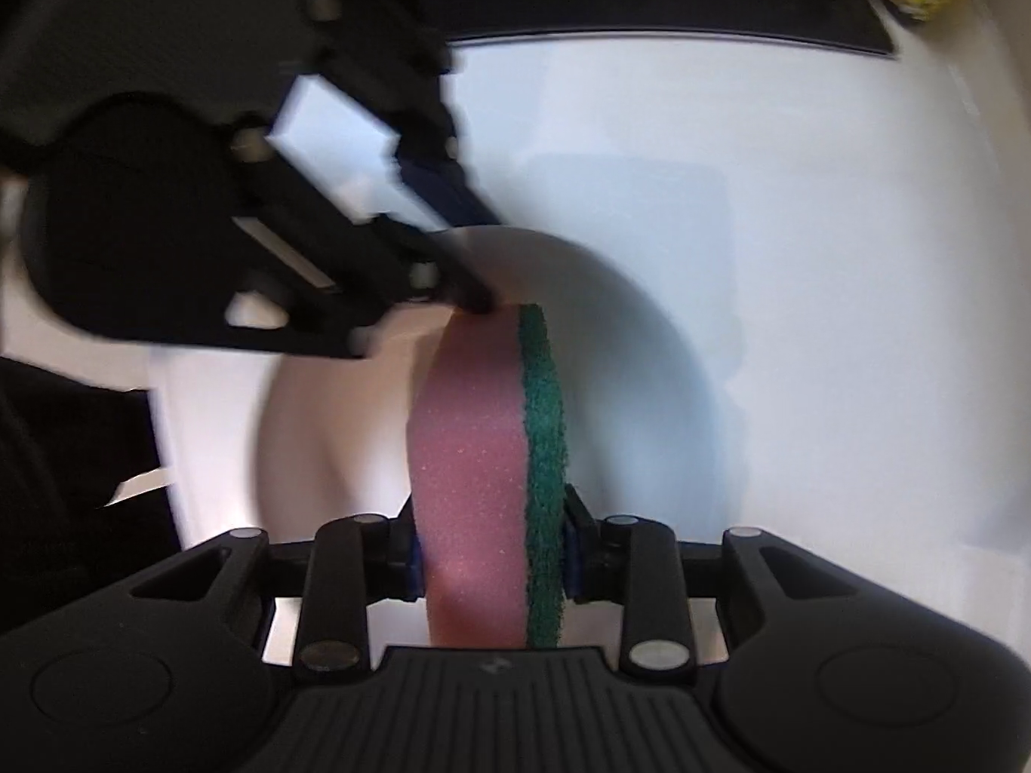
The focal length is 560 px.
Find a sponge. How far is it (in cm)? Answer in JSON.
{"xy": [487, 421], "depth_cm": 10.4}
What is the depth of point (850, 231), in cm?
28.0
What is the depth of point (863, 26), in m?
0.293
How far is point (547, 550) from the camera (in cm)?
10.4
